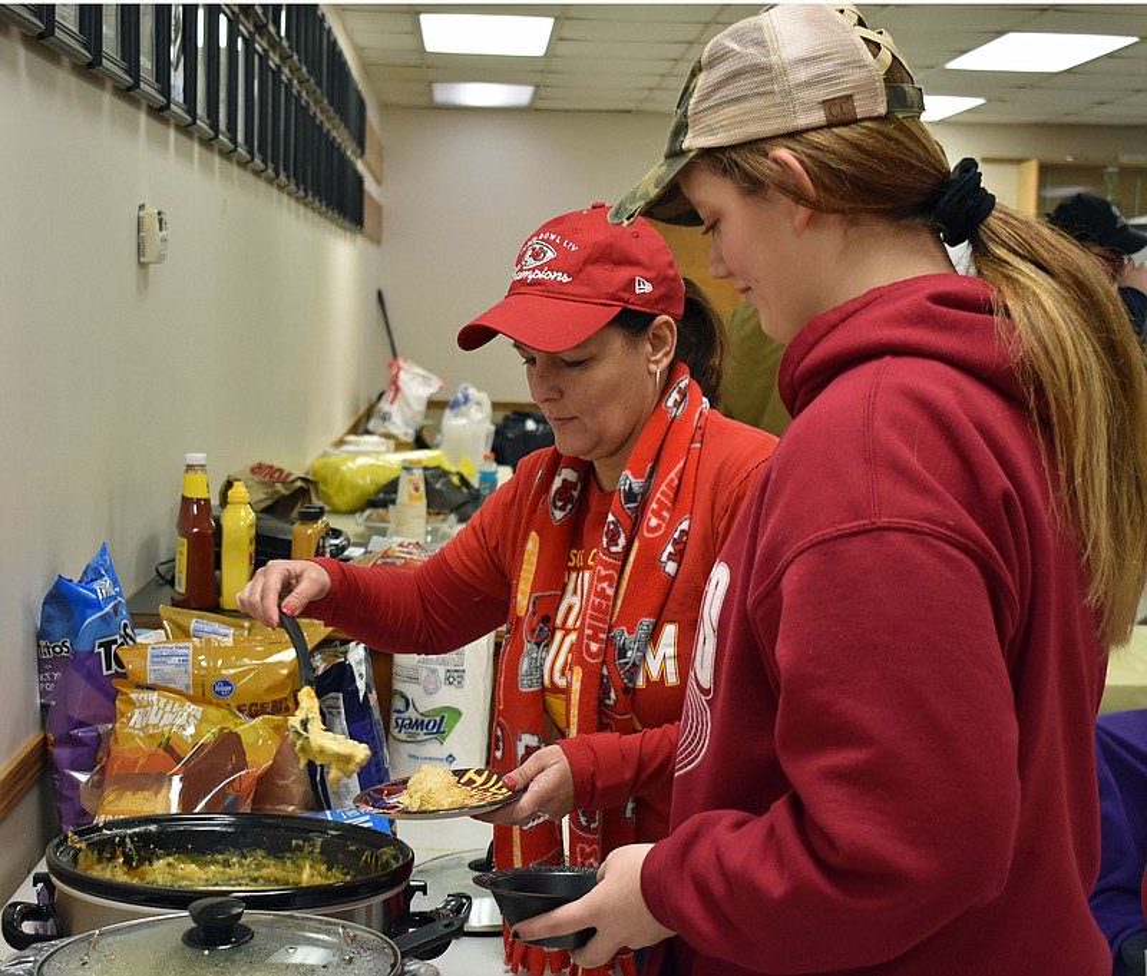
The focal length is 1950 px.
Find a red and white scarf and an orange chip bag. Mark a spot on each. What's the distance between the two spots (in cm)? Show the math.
Red and white scarf: pixel (602, 616), depth ≈ 223.8 cm
Orange chip bag: pixel (182, 754), depth ≈ 240.7 cm
Difference across the image ≈ 54.6 cm
Depth difference = 240.7 − 223.8 = 16.9 cm
Straight-line distance = √(difference across the image² + depth difference²) = √(54.6² + 16.9²) = 57.2 cm
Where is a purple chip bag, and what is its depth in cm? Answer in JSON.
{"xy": [79, 677], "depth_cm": 248.5}
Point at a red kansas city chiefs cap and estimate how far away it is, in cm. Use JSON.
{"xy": [581, 281], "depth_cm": 226.7}
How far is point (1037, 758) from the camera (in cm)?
160.7
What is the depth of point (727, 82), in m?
1.69
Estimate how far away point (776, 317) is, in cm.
171.0
